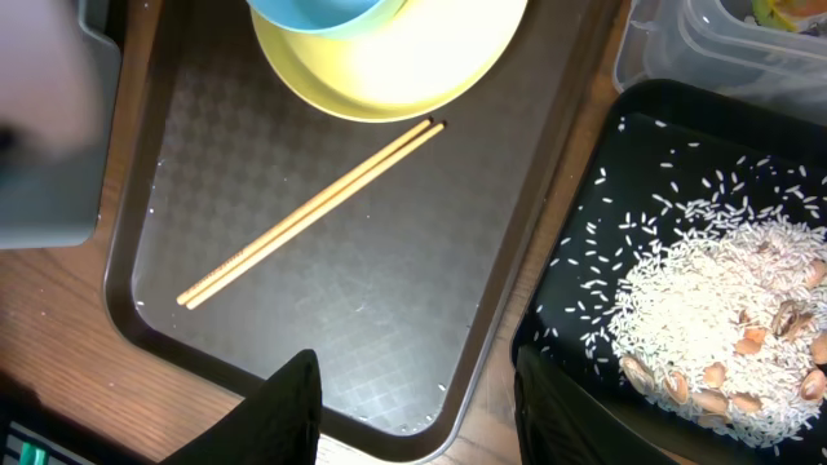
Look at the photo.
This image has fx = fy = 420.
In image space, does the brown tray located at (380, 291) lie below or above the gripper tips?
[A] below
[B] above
[B] above
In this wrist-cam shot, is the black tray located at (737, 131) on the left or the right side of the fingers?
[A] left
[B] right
[B] right
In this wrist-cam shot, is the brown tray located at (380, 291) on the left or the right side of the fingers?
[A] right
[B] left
[B] left
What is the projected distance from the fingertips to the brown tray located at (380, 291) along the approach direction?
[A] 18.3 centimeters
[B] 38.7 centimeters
[A] 18.3 centimeters
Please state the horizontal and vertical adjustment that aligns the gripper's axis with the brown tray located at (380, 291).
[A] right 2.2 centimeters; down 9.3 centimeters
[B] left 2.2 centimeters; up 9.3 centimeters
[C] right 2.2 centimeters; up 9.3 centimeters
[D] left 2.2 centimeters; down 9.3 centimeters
[D] left 2.2 centimeters; down 9.3 centimeters
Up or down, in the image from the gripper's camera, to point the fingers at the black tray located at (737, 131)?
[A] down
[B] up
[B] up
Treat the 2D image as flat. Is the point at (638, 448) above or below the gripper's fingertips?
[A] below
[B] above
[A] below
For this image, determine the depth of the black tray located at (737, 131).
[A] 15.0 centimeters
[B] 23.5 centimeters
[B] 23.5 centimeters
